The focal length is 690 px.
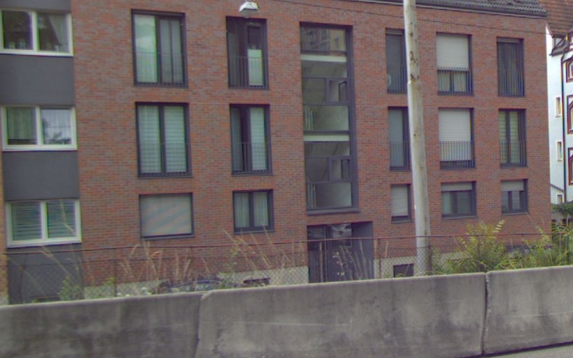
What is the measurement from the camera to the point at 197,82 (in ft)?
75.4

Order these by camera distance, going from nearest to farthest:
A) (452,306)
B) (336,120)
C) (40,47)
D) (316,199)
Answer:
(452,306), (40,47), (336,120), (316,199)

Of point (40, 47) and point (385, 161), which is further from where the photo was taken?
point (385, 161)

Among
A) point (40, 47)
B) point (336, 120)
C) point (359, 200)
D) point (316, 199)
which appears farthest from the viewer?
point (316, 199)

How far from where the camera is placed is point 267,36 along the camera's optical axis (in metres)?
23.7

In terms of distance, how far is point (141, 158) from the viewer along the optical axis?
74.8 ft

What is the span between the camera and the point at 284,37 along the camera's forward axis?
2389cm

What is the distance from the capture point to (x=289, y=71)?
2389 cm

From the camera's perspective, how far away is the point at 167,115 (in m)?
23.2

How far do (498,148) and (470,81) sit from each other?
9.52 feet

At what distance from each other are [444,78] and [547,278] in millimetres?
19646

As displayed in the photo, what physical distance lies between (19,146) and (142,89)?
151 inches

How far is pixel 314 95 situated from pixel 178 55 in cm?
667

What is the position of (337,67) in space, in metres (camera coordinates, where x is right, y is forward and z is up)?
(2.00, 26.11, 4.07)

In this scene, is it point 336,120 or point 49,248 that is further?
point 336,120

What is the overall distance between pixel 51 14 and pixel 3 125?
354cm

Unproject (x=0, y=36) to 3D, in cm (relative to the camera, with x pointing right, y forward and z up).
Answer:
(-926, 2514, 454)

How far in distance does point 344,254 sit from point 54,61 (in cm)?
1116

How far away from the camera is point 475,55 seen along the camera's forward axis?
85.4 ft

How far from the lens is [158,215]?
22940 mm

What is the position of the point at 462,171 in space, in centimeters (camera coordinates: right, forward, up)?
(681, 2591, 29)

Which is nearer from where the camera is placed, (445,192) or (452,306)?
(452,306)

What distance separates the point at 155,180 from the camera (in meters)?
22.6
